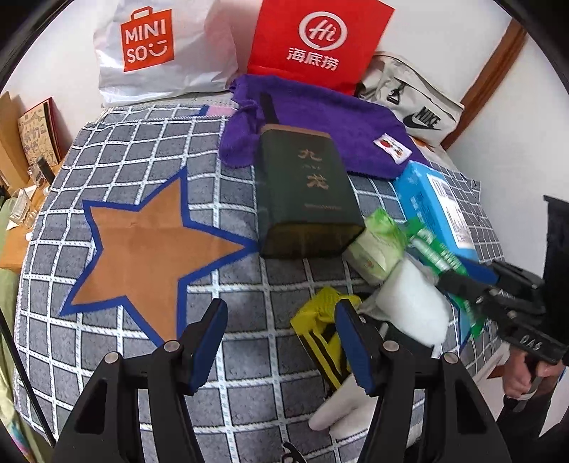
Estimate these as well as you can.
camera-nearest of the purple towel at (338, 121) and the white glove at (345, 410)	white glove
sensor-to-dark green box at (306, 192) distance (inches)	6
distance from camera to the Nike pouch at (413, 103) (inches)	14
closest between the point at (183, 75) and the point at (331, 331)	point at (331, 331)
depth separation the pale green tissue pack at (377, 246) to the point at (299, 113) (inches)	5
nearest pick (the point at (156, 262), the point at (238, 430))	point at (238, 430)
